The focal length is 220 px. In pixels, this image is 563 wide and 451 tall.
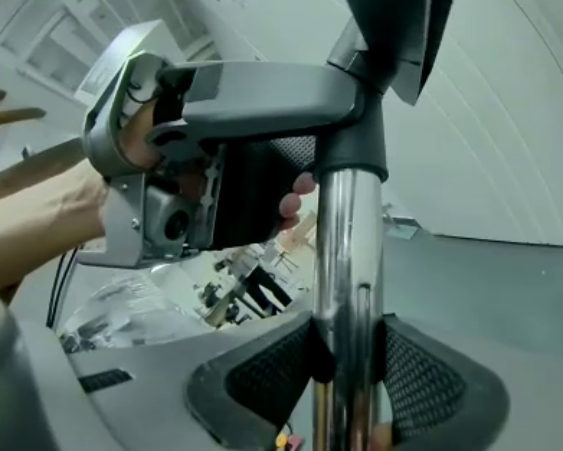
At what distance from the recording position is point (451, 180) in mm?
596

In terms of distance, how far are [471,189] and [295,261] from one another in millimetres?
4335

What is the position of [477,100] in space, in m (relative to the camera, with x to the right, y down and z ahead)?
(0.425, -0.288, 0.313)

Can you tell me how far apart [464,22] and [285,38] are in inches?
28.66

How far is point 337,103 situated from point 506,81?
1.597ft

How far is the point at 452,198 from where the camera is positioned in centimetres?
65.6

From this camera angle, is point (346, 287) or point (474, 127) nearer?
point (346, 287)

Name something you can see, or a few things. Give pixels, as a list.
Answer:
- chrome wand [343,264]

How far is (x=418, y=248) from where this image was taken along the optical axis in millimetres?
1098

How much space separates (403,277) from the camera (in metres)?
1.04

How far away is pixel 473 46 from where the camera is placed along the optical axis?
0.771 feet

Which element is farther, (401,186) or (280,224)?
(401,186)

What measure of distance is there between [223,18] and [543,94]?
150.4 cm

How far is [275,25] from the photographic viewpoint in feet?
2.34

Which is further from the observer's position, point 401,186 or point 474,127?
point 401,186

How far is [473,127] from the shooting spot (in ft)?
1.23

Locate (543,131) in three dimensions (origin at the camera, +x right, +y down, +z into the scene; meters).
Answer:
(0.521, -0.190, 0.213)

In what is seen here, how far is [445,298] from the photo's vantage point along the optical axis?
0.69 metres
